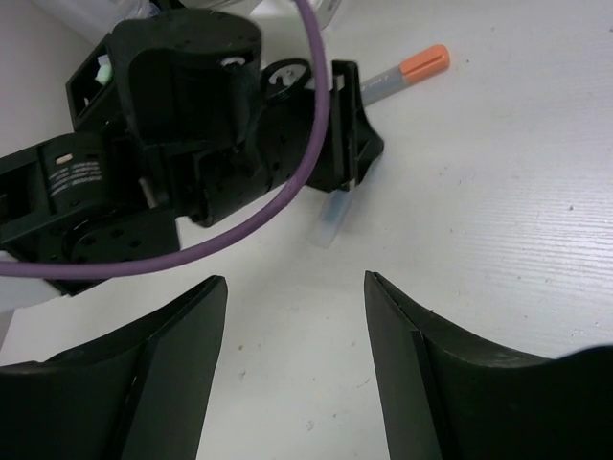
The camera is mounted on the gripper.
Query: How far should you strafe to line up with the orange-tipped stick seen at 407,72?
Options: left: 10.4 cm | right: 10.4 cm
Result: right: 10.4 cm
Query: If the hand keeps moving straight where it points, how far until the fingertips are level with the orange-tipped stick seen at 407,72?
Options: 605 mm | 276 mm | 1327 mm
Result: 276 mm
